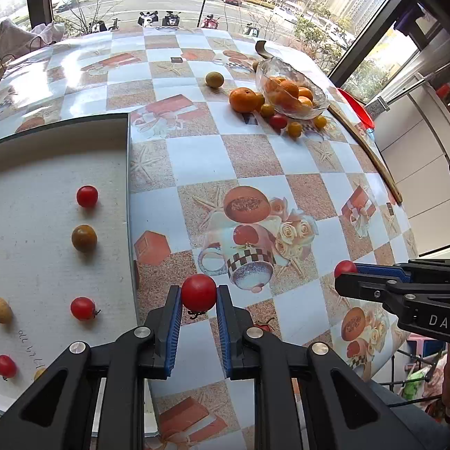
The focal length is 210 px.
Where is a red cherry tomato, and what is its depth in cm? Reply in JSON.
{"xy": [198, 293], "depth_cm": 11.3}
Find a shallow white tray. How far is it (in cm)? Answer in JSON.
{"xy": [25, 193], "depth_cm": 16.8}
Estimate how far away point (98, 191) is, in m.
0.186
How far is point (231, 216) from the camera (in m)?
0.208
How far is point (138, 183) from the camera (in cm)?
19.9
